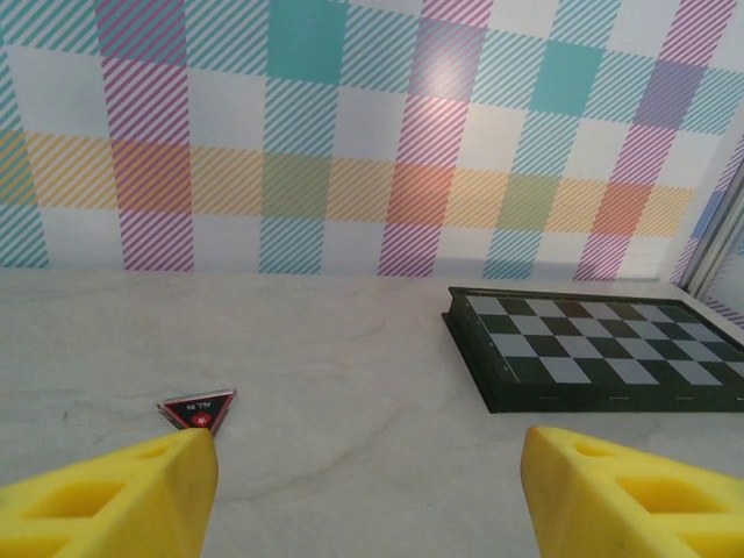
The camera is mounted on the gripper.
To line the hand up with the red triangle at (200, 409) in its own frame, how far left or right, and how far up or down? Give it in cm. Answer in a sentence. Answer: To center the red triangle at (200, 409) on the tool axis, the gripper moves 14.3 centimeters left and 20.2 centimeters down.
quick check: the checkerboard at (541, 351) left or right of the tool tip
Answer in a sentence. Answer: To bring the tool in line with the checkerboard at (541, 351), nudge it right.
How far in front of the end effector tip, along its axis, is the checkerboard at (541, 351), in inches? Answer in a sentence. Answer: The axial distance from the jaws to the checkerboard at (541, 351) is 13.3 inches.
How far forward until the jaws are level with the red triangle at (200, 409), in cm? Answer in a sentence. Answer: The axial distance from the jaws to the red triangle at (200, 409) is 23.8 centimeters.
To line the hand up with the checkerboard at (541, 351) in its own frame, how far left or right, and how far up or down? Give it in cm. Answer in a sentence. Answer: Aligning the claw with the checkerboard at (541, 351) in the gripper's frame takes 18.9 centimeters right and 21.0 centimeters down.
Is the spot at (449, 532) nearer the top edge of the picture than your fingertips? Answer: No.
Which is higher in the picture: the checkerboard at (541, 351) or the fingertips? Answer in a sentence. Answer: The checkerboard at (541, 351) is higher in the picture.
